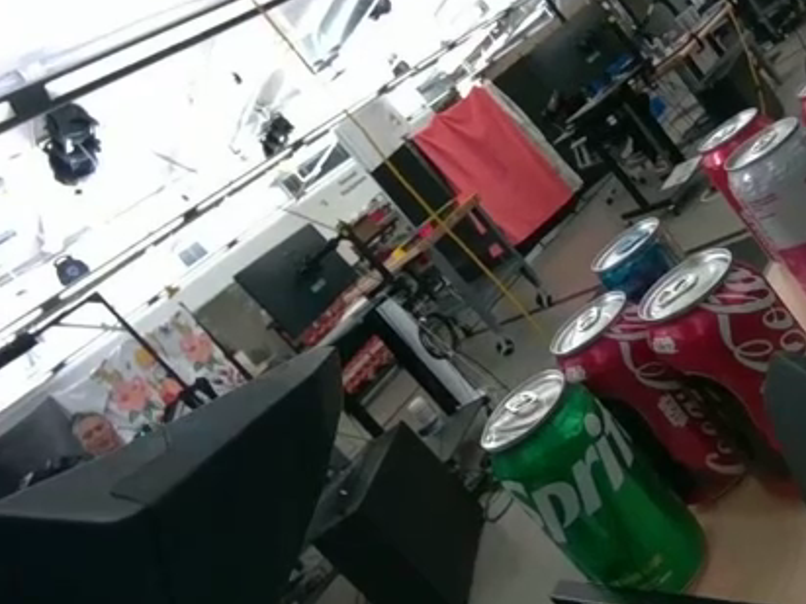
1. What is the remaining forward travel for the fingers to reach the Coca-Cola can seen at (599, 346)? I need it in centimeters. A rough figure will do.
21 centimeters
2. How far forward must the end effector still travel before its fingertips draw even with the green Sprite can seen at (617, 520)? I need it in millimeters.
145 millimeters
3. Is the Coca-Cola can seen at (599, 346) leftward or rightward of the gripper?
right
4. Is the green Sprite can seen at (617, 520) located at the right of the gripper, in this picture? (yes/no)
yes
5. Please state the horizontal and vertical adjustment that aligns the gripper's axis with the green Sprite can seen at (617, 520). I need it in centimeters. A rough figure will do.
5 centimeters right, 16 centimeters down
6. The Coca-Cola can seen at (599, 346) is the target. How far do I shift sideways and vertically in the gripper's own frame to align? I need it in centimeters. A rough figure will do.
4 centimeters right, 10 centimeters down
